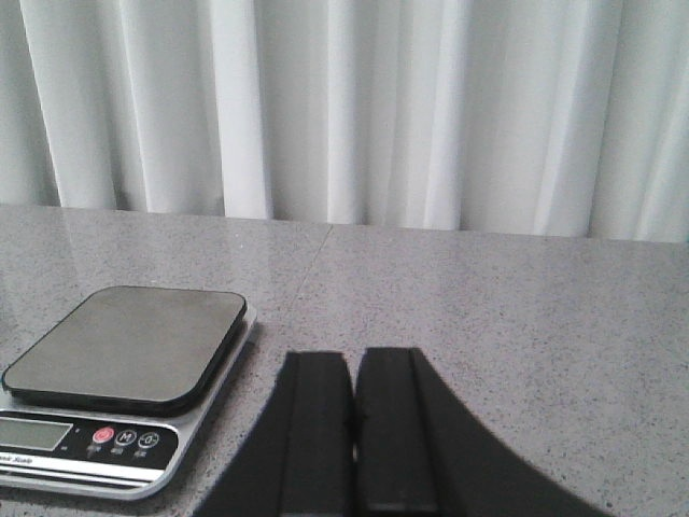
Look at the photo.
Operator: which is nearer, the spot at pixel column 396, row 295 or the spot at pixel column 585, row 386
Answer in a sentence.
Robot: Of the spot at pixel column 396, row 295 and the spot at pixel column 585, row 386, the one in front from the camera's view is the spot at pixel column 585, row 386.
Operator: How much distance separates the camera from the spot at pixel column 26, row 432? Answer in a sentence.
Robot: The distance between the camera and the spot at pixel column 26, row 432 comes out to 33.0 cm.
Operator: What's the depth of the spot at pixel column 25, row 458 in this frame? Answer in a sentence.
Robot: In camera coordinates, the spot at pixel column 25, row 458 has a depth of 31.1 cm.
